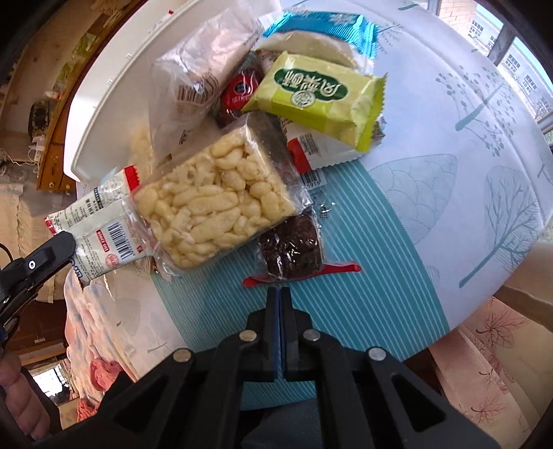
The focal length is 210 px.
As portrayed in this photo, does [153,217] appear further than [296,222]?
No

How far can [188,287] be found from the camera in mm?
187

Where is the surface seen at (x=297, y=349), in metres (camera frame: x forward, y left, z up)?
(0.070, -0.008, -0.041)

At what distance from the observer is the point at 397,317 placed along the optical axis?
0.126 m

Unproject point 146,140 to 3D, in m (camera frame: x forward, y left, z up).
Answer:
(0.158, 0.125, 0.093)

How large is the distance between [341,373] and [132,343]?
0.330 meters

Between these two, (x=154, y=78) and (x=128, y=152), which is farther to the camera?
(x=128, y=152)

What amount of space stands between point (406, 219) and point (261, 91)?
11.8 cm

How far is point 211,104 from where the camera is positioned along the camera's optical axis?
4.30 inches

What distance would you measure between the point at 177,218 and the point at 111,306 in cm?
30.0

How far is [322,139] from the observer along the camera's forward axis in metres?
0.104

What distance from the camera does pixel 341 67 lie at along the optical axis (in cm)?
7.8

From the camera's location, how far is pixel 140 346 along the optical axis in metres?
0.232

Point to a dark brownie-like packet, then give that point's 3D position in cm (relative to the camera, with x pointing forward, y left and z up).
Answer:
[290, 247], at (12.6, -0.8, -0.6)

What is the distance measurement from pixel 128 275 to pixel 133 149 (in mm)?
160

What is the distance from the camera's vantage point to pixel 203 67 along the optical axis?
0.083 m

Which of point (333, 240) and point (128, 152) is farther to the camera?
point (128, 152)

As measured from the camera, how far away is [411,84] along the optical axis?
109mm
